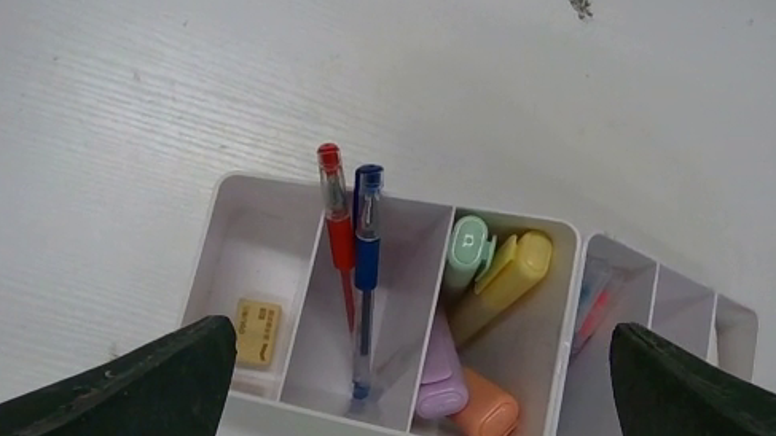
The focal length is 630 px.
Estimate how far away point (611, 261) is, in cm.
27.6
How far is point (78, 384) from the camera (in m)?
0.100
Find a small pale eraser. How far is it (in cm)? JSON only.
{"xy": [258, 319], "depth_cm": 32.0}
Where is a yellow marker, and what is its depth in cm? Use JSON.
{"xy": [520, 266], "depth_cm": 25.4}
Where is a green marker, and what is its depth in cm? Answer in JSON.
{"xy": [470, 250], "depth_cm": 24.8}
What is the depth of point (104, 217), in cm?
32.1
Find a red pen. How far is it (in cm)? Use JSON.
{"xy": [329, 156], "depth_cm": 23.7}
